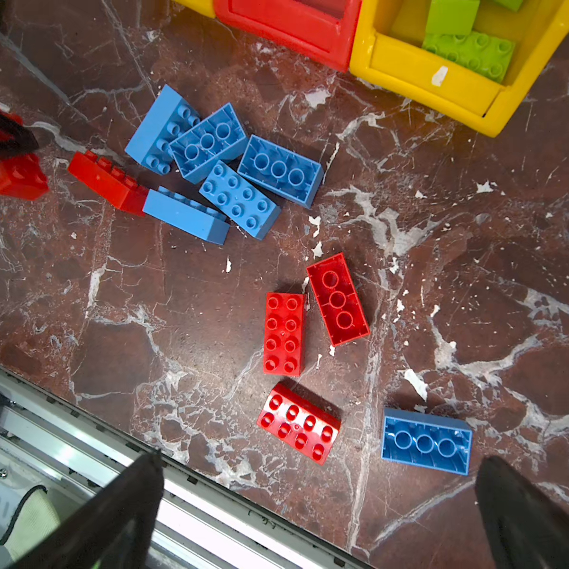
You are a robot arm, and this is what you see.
In a left-right flipped copy of this picture, which side would the blue brick seen at (429, 441) be on relative to the red lego seen at (290, 417), right or left?
A) right
B) left
B
From the wrist camera's view, if the gripper slides left, is it moving toward or away from the blue brick seen at (429, 441)?
A) toward
B) away from
B
Measured horizontally, which side edge of the photo is a longer distance from the yellow container seen at (391, 62): right or left?
A) left
B) right
A
Is the part of the yellow container seen at (391, 62) lost if only the left half of the frame is kept?
A) no
B) yes
B
